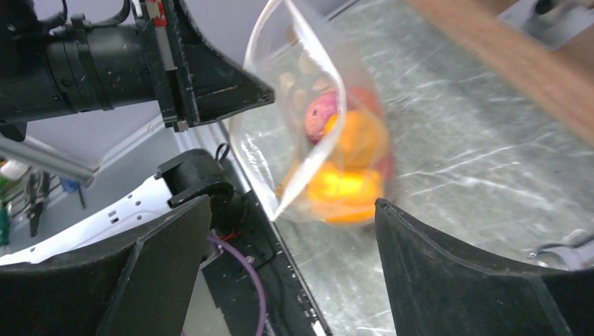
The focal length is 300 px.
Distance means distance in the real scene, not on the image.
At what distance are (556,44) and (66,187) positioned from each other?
888 millimetres

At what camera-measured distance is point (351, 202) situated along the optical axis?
1.083ft

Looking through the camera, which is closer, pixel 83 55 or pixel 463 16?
pixel 83 55

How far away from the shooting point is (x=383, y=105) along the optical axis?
19.17 inches

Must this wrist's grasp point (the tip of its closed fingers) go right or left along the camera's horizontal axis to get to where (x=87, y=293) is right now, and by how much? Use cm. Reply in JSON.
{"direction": "left", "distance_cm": 4.1}

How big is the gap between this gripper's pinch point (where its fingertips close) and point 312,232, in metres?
0.303

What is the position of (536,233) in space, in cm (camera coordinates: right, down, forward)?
(27.9, 8.0, 35.8)

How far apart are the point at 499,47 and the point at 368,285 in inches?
15.59

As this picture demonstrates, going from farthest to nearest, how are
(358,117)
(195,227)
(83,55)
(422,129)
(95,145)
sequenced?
1. (95,145)
2. (422,129)
3. (358,117)
4. (83,55)
5. (195,227)

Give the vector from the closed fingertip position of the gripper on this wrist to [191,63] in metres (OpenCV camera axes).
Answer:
(-0.081, -0.099, 0.087)

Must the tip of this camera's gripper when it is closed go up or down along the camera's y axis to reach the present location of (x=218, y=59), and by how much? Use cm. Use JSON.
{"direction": "up", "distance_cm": 10.6}

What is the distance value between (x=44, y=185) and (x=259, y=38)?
65.3 centimetres

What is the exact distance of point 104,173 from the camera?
614mm

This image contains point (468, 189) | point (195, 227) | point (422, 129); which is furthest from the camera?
point (422, 129)

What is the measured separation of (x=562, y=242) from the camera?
1.138 feet

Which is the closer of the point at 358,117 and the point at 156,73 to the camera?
the point at 156,73

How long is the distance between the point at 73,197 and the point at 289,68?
55.5 cm

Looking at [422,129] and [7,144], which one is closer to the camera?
[422,129]

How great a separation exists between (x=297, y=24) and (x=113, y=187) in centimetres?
51.1

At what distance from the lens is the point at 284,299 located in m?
0.414

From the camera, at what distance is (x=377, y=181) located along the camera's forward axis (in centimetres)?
33.8

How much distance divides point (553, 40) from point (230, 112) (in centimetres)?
46.8

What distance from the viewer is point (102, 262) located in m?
0.071

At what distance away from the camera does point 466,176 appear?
407mm

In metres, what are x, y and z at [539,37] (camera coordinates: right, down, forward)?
(0.343, -0.187, 0.436)

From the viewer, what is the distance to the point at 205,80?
0.813 feet

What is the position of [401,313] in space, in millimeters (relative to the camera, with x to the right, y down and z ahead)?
(36, 53, 108)
